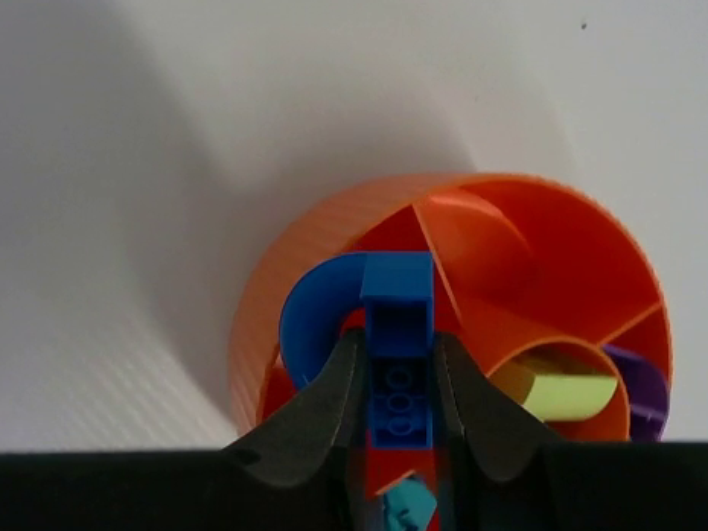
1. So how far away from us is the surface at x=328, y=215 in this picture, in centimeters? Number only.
21.4
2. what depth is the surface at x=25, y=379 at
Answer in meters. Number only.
0.226
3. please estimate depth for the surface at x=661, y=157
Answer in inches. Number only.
12.2
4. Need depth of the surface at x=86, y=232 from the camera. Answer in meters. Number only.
0.225
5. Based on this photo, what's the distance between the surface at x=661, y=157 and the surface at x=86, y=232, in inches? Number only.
11.0
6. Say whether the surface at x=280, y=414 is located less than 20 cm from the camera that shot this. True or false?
true
